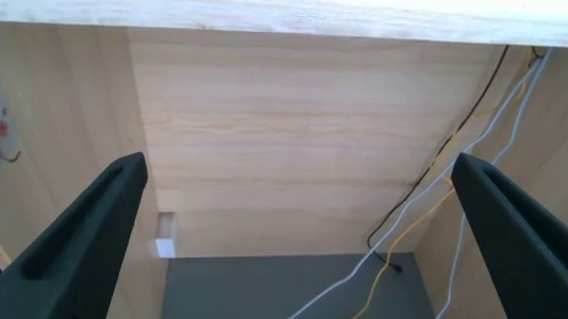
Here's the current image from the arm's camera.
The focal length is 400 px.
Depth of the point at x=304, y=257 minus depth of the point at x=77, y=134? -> 26.0 inches
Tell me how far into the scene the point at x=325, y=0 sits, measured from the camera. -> 7.8 inches
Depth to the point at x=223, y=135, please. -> 30.2 inches
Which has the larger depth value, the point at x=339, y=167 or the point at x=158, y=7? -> The point at x=339, y=167
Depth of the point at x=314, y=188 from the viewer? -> 35.8 inches
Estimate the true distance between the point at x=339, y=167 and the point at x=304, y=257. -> 13.1 inches
